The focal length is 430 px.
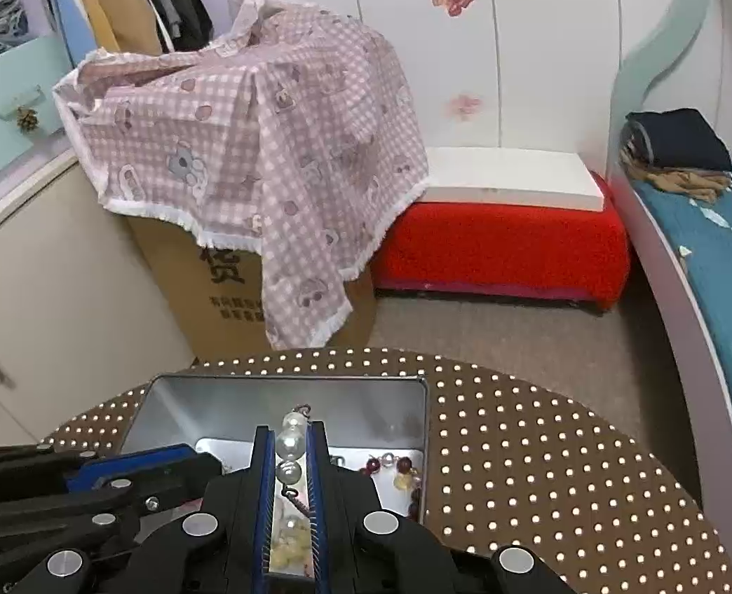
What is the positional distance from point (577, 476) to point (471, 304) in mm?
1158

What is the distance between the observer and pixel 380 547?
69mm

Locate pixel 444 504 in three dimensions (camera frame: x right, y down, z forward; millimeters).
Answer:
(45, 107, 208)

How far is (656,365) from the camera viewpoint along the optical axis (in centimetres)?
107.3

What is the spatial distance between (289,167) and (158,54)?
0.621m

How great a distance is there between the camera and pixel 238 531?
0.072 m

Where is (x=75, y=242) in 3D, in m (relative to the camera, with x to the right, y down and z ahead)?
(-0.587, -0.127, 0.744)

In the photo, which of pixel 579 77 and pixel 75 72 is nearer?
pixel 75 72

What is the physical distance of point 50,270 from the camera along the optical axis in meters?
0.687

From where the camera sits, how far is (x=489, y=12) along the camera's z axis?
1052 mm

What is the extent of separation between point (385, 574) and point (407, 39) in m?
1.389

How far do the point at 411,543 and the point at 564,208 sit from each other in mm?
1192

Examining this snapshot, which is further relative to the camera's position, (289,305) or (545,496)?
(289,305)

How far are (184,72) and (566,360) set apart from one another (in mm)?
1194

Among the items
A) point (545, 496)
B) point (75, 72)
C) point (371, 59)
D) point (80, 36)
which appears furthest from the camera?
point (371, 59)

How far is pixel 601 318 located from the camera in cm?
124.0

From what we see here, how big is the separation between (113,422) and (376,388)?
208 mm

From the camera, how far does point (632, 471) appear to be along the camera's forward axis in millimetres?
203

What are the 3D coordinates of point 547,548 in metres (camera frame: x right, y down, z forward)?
(0.099, 0.122, 0.181)

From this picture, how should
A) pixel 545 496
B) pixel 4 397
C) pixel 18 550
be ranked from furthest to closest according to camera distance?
1. pixel 4 397
2. pixel 545 496
3. pixel 18 550

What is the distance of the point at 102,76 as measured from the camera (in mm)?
704

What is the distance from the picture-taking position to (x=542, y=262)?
1166 millimetres

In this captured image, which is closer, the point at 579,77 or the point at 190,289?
the point at 190,289
